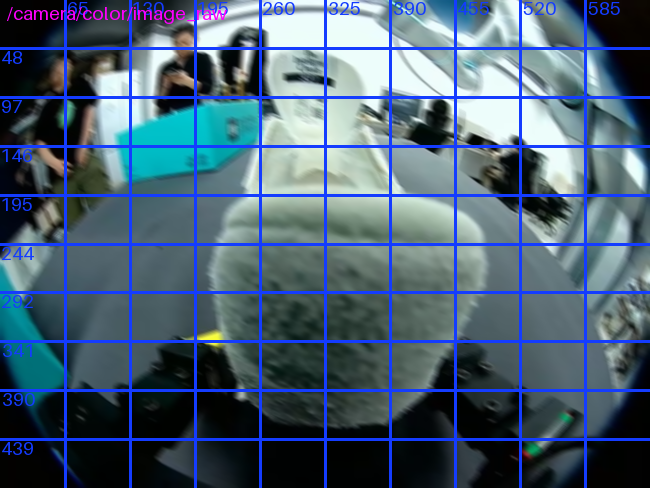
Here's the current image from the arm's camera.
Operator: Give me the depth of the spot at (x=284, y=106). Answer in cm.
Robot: 11.9 cm
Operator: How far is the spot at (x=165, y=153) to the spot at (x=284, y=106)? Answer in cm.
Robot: 39.3 cm
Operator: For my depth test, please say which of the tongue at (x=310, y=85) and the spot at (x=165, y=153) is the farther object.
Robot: the spot at (x=165, y=153)
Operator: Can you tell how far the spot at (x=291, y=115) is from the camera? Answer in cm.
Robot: 12.5 cm
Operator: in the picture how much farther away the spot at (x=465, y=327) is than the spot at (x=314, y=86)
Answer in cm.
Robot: 2.0 cm
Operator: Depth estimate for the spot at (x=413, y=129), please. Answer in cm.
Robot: 162.6 cm
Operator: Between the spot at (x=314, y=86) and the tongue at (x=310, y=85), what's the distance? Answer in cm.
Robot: 0.3 cm
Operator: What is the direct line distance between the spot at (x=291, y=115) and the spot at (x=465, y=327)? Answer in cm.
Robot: 20.3 cm
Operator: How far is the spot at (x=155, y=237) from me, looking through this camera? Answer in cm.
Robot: 19.7 cm
